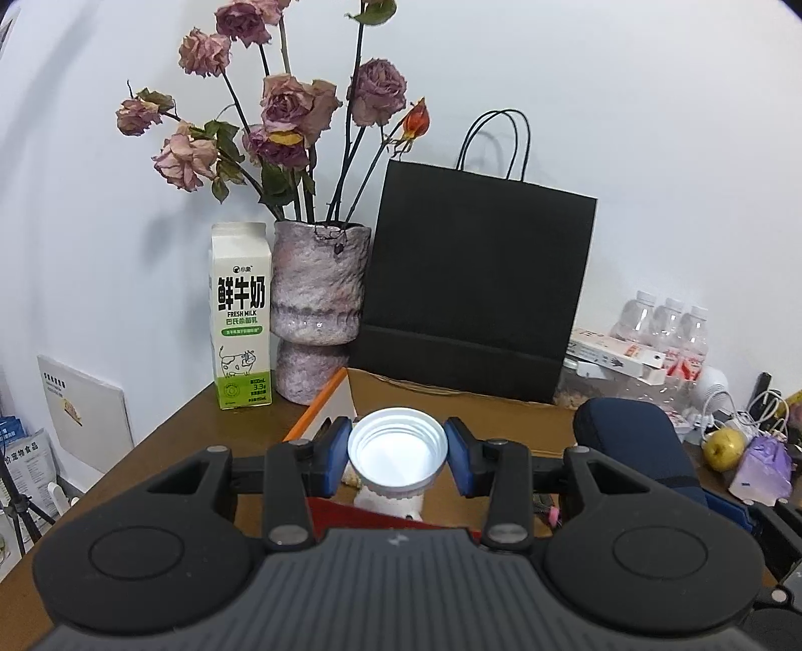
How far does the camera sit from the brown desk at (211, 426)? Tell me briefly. I'd say 40.1 cm.
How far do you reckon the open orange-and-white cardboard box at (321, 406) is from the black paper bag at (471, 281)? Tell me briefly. Estimated: 21.7 cm.
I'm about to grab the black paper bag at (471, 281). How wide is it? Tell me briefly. About 25.1 cm, judging by the image.
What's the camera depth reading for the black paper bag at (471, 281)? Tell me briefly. That's 42.2 cm.
